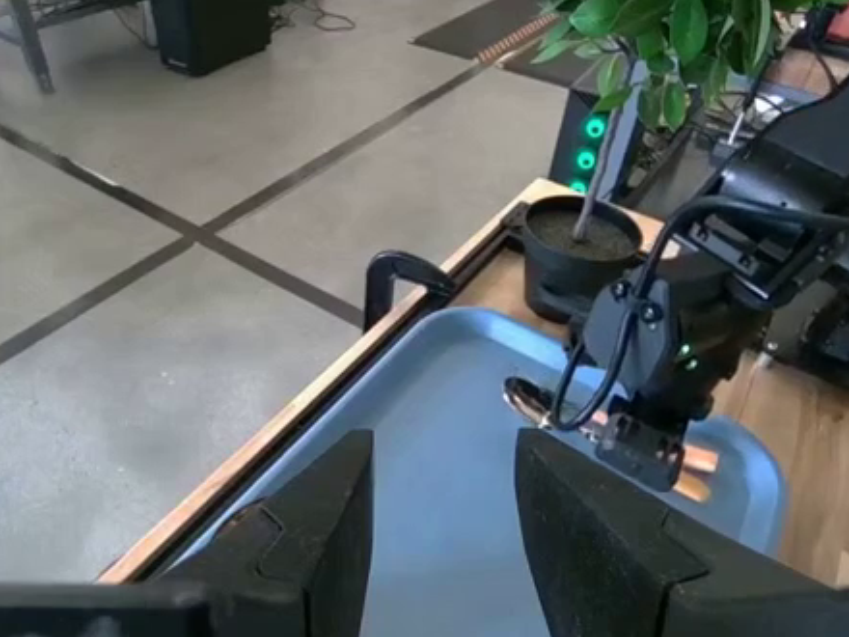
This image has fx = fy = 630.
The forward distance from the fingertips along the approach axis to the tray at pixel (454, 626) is 25 centimetres.
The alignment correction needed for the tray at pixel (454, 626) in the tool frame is 3 centimetres right and 28 centimetres down.
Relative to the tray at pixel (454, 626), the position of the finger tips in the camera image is higher.
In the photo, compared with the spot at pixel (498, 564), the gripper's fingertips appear higher.
